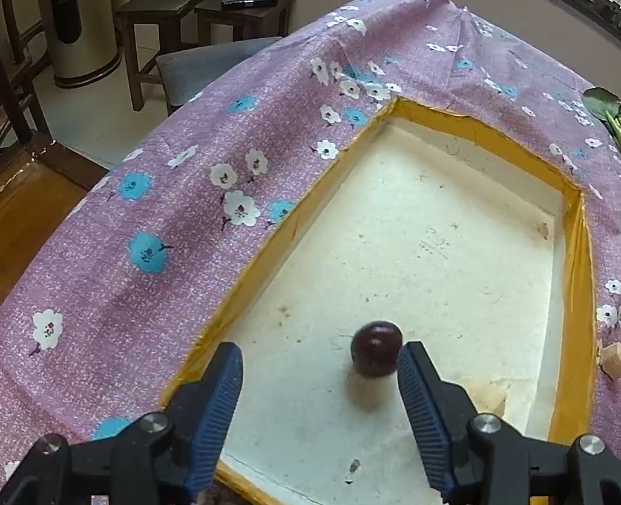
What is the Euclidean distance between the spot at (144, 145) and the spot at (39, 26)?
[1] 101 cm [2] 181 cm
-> 2
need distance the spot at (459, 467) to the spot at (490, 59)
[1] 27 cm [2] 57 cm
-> 2
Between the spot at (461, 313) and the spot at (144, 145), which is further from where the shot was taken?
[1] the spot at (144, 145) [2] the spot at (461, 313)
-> 1
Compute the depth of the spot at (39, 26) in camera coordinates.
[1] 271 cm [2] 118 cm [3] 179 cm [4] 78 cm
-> 2
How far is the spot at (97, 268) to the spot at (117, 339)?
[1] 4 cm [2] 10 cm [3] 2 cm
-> 1
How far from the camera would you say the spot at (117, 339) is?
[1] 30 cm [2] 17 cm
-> 2
